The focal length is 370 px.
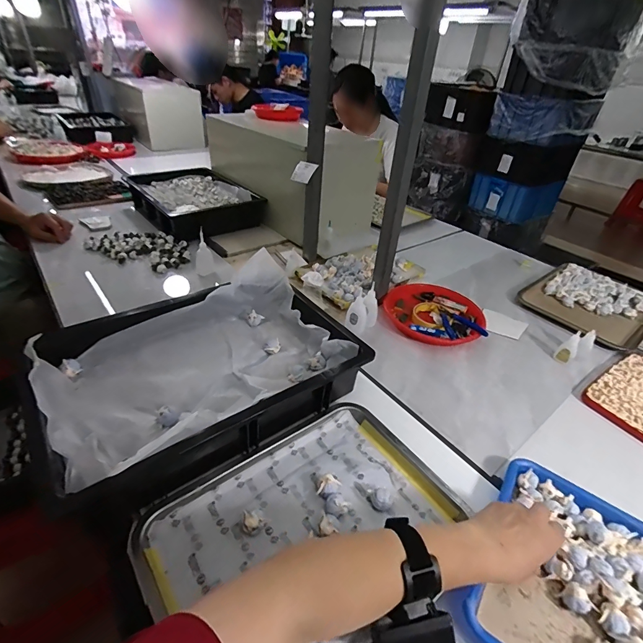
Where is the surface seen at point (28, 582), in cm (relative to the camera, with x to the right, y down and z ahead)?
(-64.3, 57.4, 80.7)

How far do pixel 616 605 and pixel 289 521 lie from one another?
358 millimetres

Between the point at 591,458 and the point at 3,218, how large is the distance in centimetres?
195.2

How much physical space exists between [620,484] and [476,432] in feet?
0.684

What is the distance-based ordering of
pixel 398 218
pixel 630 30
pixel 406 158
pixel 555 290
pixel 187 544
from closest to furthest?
pixel 187 544 → pixel 406 158 → pixel 398 218 → pixel 555 290 → pixel 630 30

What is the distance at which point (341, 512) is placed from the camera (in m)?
0.449

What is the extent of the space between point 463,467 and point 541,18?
2.297 meters

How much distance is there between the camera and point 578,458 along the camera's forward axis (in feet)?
1.866

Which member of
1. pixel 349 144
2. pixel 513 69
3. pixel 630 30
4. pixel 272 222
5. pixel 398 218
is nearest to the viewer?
pixel 398 218

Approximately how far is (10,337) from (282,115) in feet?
4.346

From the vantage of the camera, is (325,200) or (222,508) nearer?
(222,508)

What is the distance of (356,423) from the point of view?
58.3cm

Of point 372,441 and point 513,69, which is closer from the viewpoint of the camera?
point 372,441

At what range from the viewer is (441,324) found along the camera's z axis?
78.8 centimetres

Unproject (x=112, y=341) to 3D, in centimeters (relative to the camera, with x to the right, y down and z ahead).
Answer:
(-37.8, 3.6, 66.3)

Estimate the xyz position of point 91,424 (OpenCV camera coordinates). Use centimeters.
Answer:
(-32.0, 14.3, 51.1)

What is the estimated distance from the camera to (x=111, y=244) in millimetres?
1382

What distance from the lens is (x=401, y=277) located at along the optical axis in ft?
3.229

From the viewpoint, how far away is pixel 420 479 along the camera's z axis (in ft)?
1.654

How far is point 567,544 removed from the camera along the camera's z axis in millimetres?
421

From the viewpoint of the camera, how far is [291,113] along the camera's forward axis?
63.41 inches

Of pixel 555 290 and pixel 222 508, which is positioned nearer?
pixel 222 508

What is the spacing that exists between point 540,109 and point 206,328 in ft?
7.726
